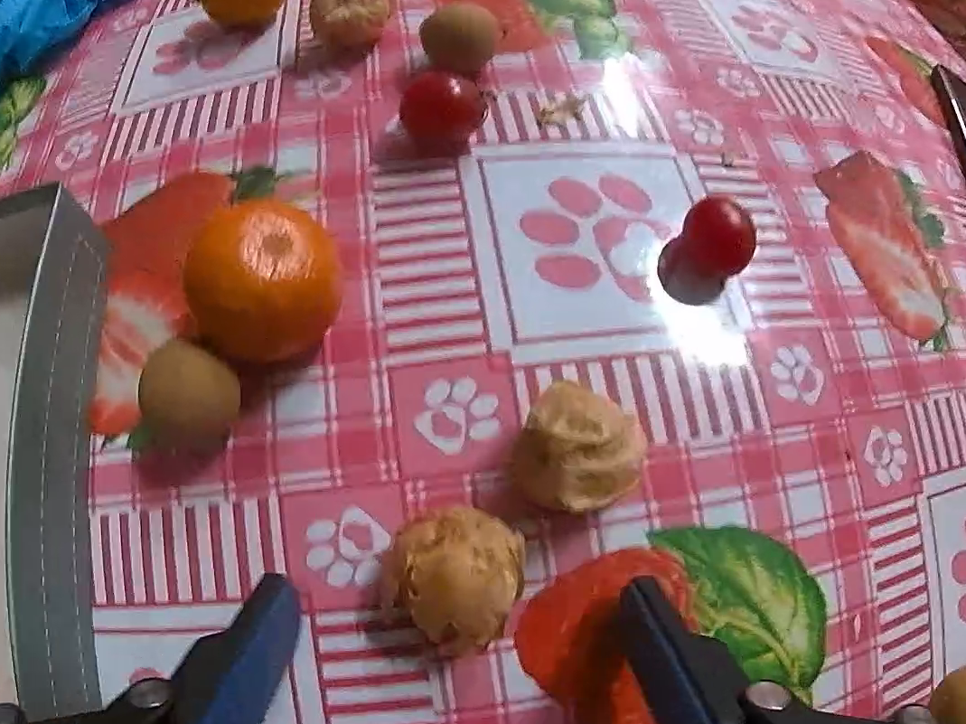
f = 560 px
[INFO] grip width for the physalis: 0.027 m
[INFO] distance camera to the mandarin: 0.110 m
